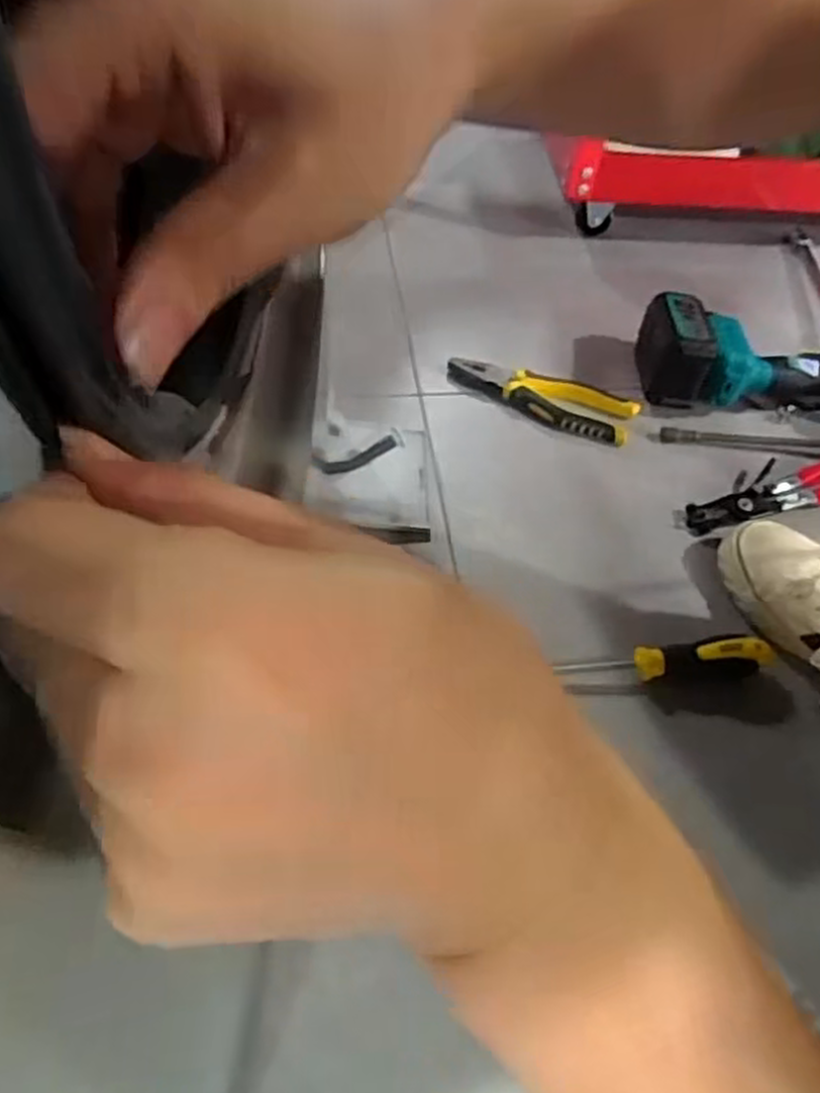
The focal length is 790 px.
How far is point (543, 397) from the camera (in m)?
0.75
